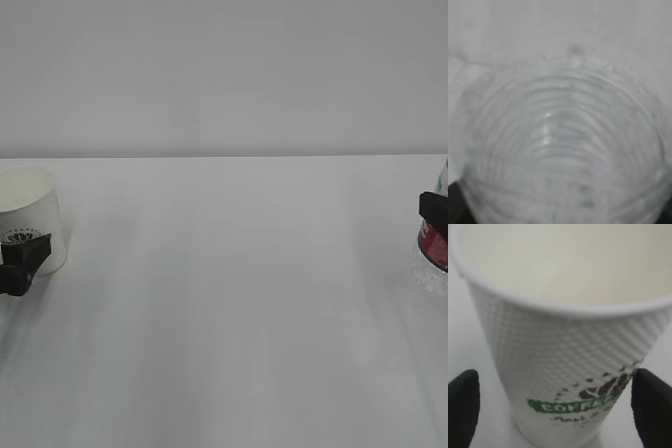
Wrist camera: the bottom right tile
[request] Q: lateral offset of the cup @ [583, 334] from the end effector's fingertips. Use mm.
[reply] Right by 5 millimetres.
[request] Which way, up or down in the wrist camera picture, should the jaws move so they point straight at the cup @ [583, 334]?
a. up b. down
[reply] a.
